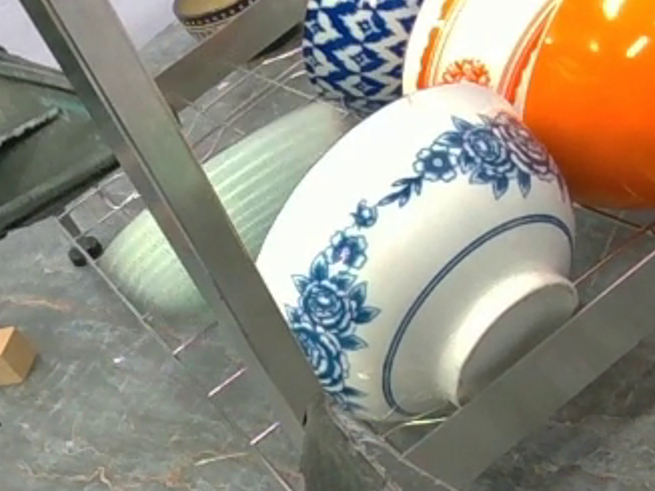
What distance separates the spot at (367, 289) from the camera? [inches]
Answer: 9.8 in
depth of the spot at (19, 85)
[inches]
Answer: 11.2 in
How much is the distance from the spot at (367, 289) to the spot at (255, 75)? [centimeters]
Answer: 45.4 cm
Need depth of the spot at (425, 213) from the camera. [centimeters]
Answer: 24.8 cm
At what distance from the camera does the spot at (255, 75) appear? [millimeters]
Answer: 676 mm
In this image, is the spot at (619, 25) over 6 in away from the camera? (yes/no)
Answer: yes
